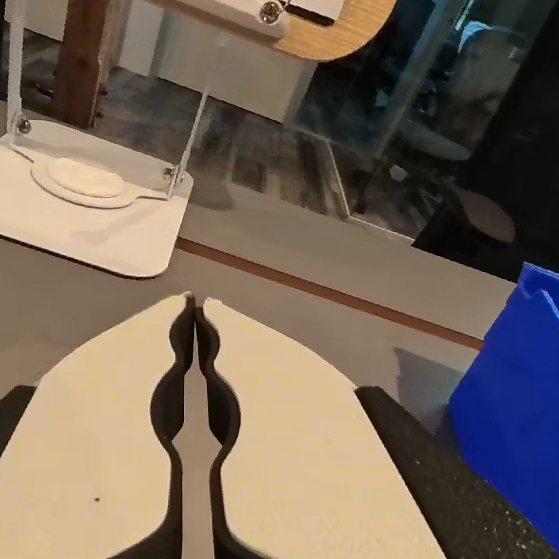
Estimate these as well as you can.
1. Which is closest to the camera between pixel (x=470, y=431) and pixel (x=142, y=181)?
pixel (x=470, y=431)
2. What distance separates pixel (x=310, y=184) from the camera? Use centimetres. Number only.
304
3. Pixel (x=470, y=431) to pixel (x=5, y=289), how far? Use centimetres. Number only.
29
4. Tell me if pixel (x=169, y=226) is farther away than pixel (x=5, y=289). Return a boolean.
true
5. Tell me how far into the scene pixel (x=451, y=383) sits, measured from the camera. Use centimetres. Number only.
41
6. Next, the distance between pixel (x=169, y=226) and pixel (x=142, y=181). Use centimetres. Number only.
7
